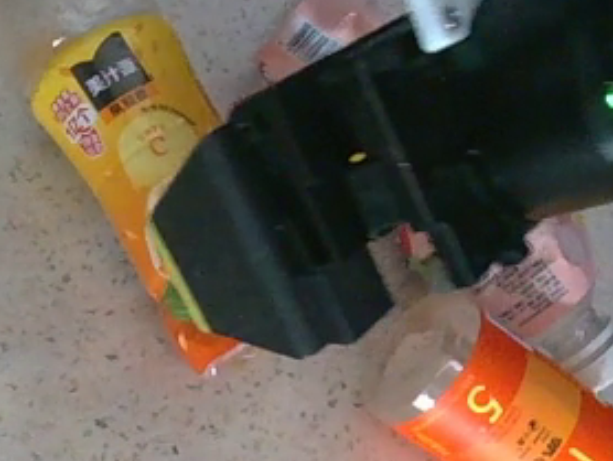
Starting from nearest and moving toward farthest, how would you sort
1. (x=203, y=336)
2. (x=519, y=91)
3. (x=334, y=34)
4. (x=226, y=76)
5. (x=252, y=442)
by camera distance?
(x=519, y=91) < (x=203, y=336) < (x=252, y=442) < (x=334, y=34) < (x=226, y=76)

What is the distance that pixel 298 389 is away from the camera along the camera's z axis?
34.7cm

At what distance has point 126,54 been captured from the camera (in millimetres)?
307

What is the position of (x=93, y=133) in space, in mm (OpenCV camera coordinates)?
(-76, -34, 305)

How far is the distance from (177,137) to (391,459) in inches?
6.19

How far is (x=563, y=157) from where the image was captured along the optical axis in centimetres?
19.6

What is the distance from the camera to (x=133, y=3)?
320 millimetres

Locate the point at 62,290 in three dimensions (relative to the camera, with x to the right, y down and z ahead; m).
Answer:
(-0.093, 0.023, 0.321)

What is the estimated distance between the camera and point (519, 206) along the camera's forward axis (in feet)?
0.696

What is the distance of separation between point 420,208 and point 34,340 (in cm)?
17.3

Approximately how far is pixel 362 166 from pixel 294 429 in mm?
164

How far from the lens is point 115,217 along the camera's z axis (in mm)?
311

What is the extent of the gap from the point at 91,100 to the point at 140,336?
90 millimetres

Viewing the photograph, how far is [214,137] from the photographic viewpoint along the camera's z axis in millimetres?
203

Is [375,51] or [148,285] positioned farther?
[148,285]

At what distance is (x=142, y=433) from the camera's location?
309 millimetres

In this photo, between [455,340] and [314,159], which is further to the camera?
[455,340]

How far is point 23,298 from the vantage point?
1.026 feet

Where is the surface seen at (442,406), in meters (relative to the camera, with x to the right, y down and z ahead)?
(0.049, 0.064, 0.312)

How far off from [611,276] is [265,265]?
11.83 inches

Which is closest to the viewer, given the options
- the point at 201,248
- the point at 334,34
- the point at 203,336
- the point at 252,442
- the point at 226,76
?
the point at 201,248

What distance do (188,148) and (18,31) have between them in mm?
88

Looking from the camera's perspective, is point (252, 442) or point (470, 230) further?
point (252, 442)
